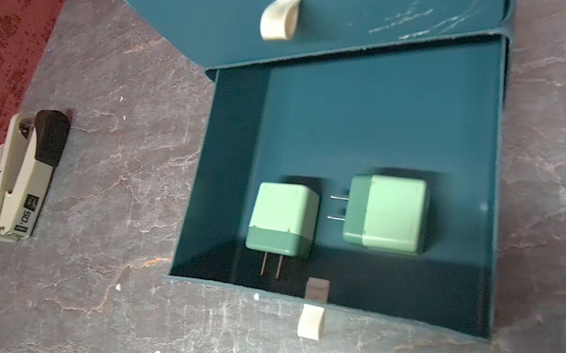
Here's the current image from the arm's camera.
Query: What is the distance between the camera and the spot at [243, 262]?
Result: 27.3 cm
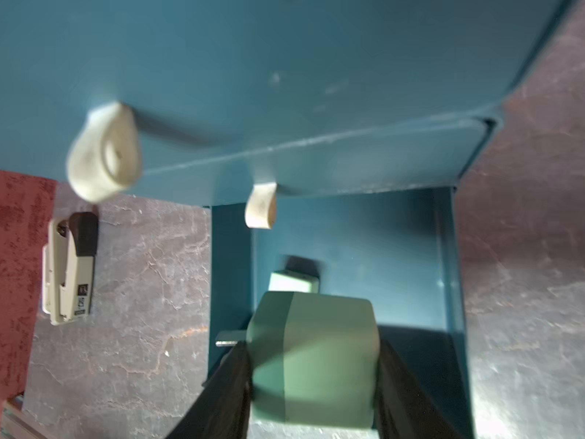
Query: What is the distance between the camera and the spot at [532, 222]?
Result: 16.3 cm
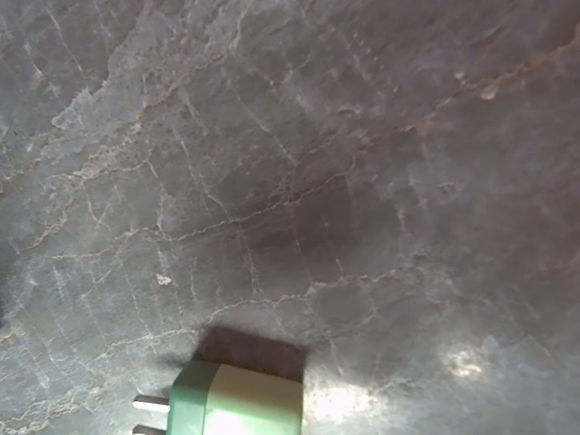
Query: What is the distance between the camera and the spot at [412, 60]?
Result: 15.0 cm
